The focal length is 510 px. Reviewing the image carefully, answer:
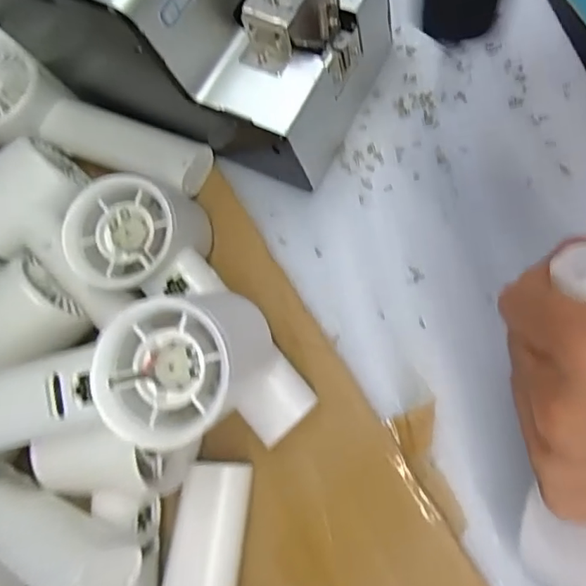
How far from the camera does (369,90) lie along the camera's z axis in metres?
0.32

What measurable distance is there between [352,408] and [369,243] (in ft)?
0.30

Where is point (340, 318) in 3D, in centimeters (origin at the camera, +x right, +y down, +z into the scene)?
(2.9, 1.3, 30.0)

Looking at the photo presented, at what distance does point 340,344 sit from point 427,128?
146mm

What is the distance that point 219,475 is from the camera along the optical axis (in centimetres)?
28.1

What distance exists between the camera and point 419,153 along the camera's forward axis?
0.30 m

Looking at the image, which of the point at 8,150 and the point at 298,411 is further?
the point at 8,150

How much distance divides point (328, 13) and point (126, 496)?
25.7 cm

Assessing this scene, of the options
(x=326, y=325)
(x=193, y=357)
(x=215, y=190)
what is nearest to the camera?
(x=193, y=357)

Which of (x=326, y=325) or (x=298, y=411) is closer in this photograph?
(x=298, y=411)

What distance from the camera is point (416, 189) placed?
0.30 m

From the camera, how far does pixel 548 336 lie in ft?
0.54

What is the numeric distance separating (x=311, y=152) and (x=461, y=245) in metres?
0.11

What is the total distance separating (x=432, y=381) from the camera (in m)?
0.28

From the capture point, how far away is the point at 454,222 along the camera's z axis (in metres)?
0.30

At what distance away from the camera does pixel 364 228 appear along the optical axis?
1.010ft

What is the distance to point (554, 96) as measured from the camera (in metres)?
0.29

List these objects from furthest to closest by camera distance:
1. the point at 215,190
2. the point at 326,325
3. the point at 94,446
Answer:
1. the point at 215,190
2. the point at 326,325
3. the point at 94,446

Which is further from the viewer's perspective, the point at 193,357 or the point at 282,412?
the point at 282,412

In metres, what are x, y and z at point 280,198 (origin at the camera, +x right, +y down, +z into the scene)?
(-0.006, -0.060, 0.320)

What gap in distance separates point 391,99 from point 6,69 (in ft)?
0.78

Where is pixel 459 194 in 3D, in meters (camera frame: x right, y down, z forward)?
(0.104, -0.061, 0.297)

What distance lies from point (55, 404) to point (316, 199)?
0.536 feet
